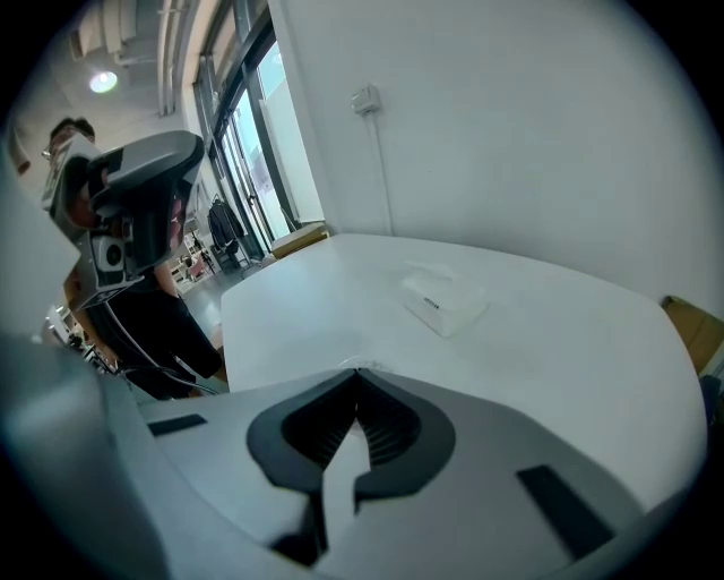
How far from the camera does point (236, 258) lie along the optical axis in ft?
10.374

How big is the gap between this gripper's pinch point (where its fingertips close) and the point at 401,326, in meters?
0.168

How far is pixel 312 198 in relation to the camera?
1.332 meters

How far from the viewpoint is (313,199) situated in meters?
1.336

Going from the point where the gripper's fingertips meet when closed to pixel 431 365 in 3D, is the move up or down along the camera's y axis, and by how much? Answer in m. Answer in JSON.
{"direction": "down", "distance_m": 0.046}

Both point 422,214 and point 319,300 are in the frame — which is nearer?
point 319,300

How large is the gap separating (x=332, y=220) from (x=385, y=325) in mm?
698

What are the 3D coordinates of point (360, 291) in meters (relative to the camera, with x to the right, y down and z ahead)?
(-0.002, 0.010, 0.364)

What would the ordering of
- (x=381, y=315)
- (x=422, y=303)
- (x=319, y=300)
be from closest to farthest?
1. (x=422, y=303)
2. (x=381, y=315)
3. (x=319, y=300)

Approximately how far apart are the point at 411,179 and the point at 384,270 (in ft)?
1.117

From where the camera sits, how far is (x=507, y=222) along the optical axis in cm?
37.9

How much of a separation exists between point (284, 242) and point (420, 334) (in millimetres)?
753

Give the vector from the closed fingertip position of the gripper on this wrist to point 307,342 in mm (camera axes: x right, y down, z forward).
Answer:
(-84, 40, 165)

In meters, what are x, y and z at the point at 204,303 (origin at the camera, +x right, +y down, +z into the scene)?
(-2.842, 0.289, 2.437)

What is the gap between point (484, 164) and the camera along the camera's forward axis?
1.111 feet

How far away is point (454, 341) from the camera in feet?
0.705

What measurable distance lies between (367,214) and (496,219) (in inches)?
18.78

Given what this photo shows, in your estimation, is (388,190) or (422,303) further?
(388,190)

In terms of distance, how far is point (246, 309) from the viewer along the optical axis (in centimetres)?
40.1

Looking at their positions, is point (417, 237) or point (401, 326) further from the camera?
point (417, 237)

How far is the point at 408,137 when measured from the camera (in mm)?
419

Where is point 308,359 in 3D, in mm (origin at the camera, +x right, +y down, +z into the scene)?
(-81, 110, 242)

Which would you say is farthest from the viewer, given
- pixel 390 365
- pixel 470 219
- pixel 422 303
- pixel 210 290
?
pixel 210 290

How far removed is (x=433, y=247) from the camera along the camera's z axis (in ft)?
1.526

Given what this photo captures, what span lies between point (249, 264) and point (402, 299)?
3.889m

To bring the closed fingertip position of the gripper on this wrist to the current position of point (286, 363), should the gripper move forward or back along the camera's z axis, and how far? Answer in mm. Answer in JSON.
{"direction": "forward", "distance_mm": 136}

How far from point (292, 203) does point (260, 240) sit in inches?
59.63
